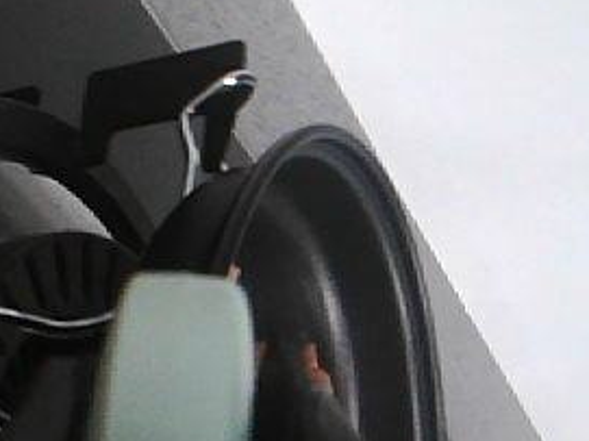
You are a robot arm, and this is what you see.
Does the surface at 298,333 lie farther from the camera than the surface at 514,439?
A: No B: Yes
A
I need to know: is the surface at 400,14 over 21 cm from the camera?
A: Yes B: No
A
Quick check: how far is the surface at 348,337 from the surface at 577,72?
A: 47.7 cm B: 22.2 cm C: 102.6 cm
B
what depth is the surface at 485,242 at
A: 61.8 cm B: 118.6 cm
A
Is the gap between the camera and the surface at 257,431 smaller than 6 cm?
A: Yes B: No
B
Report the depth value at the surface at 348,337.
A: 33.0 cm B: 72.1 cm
A
